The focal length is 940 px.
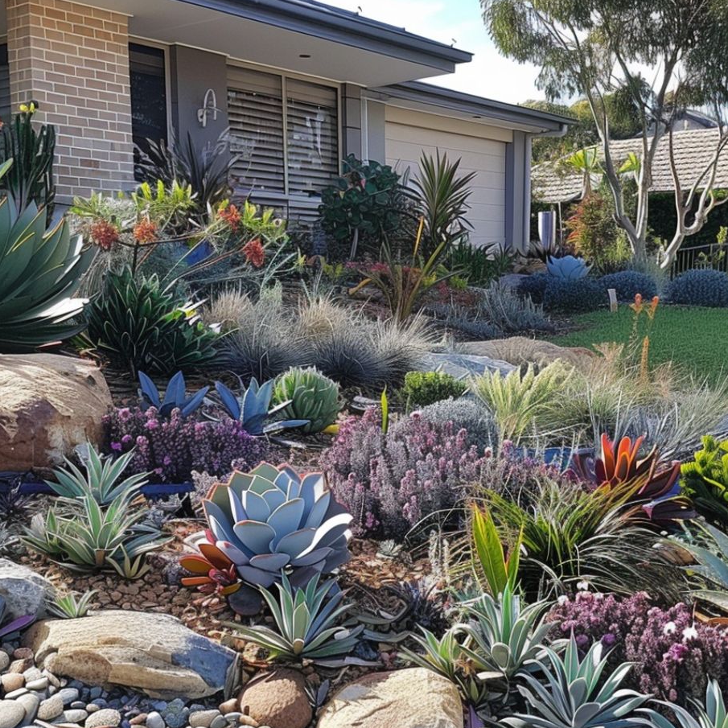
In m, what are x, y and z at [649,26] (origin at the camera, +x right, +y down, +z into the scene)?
(5.00, -5.91, 16.36)

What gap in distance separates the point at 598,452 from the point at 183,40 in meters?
8.57

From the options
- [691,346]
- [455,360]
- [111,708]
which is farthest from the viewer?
[691,346]

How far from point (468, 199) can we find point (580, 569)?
47.4 ft

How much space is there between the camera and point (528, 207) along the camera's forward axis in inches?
733

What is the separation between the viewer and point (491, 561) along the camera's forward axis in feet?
10.3

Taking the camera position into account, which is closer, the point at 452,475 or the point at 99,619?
the point at 99,619

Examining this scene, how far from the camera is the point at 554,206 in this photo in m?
28.7

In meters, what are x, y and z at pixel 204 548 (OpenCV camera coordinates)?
(-0.53, 0.62, 3.16)

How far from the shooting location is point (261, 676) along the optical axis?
111 inches

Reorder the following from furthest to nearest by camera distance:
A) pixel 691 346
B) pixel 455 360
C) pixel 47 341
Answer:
pixel 691 346 → pixel 455 360 → pixel 47 341

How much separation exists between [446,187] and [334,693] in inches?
382

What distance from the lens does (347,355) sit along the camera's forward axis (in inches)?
260

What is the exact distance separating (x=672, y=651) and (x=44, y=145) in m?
7.45

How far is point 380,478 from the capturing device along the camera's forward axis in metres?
4.00

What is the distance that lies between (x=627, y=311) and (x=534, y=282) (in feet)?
4.84

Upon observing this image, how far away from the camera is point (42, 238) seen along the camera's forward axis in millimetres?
5363

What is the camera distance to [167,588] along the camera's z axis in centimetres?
333

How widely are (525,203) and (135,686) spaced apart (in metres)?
16.8

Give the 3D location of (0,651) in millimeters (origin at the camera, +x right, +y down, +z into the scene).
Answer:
(-1091, 862, 2832)

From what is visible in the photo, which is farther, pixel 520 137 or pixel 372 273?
pixel 520 137

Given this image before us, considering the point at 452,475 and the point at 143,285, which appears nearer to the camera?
the point at 452,475

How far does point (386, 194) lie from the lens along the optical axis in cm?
1218
